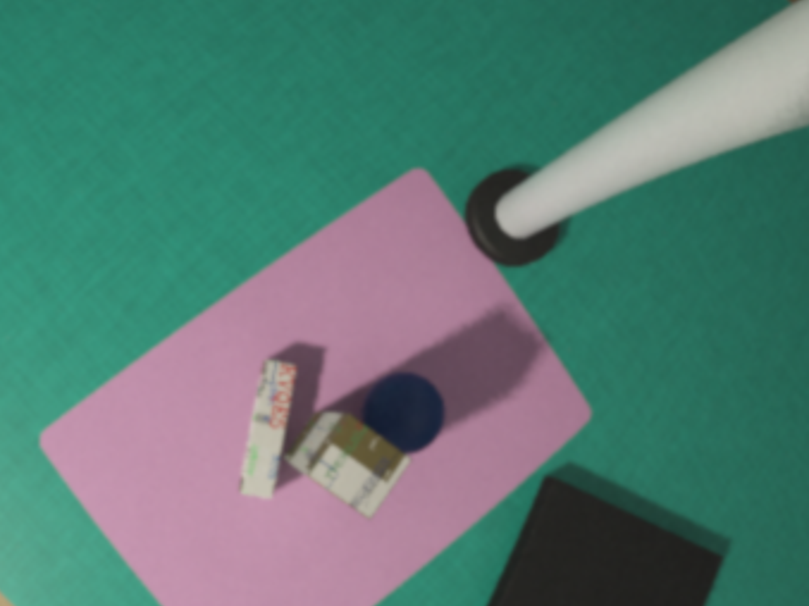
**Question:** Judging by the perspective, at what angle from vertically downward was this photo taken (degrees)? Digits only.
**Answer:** 18

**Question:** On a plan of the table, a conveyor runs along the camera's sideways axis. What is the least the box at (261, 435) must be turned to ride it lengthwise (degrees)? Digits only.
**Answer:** 80

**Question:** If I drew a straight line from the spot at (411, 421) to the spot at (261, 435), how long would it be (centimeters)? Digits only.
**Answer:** 12

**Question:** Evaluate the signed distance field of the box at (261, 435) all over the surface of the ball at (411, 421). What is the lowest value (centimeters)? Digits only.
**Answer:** 6

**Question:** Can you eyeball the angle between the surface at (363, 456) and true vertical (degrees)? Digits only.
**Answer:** 90

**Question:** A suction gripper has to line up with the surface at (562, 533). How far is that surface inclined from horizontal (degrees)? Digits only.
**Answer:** 0

